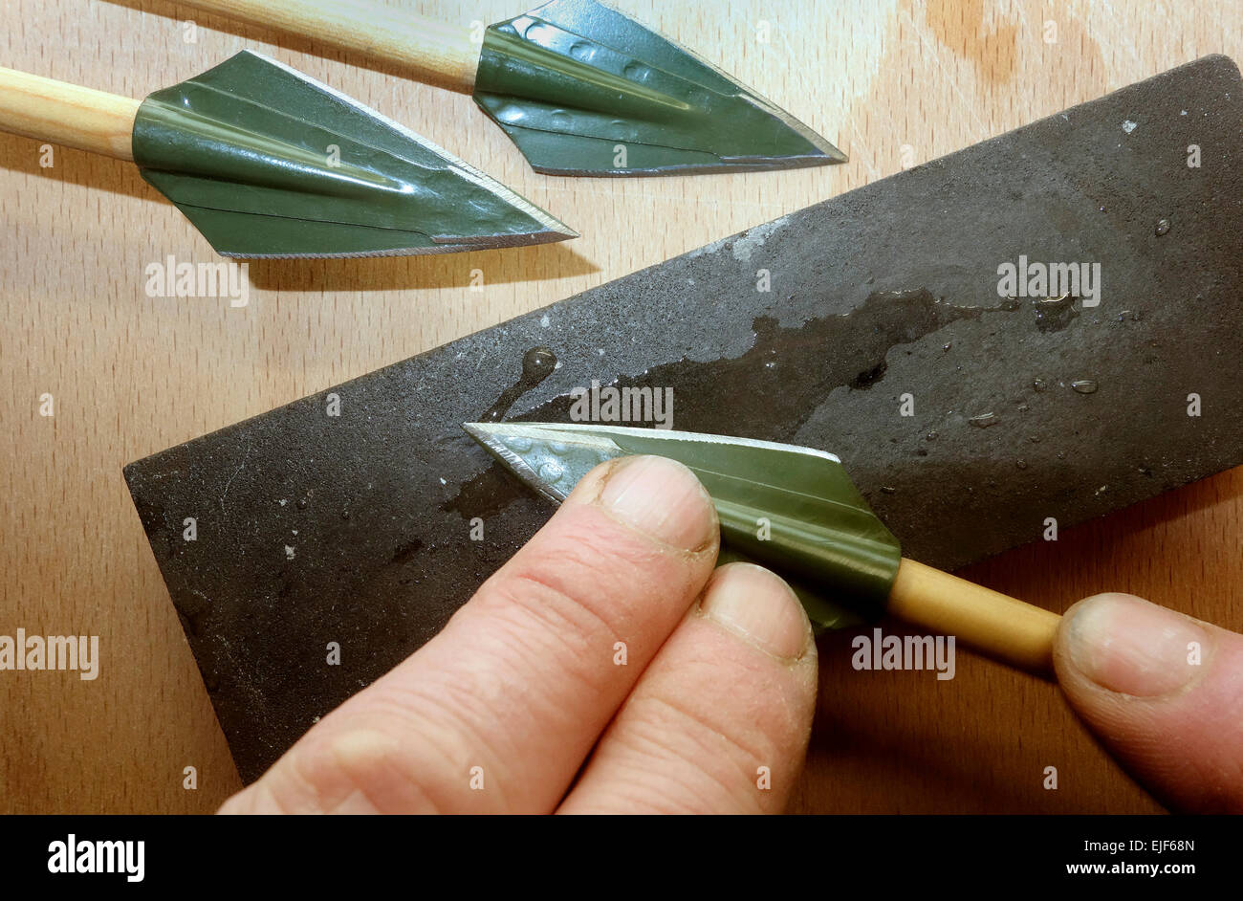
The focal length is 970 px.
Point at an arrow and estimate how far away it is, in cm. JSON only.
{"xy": [791, 527], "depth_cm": 11.9}
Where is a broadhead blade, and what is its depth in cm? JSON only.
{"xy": [316, 170], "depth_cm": 13.9}
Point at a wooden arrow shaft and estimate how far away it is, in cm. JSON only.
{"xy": [974, 617], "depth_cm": 11.4}
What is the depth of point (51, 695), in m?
0.145
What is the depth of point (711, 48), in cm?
14.3
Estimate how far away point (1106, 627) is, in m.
0.109
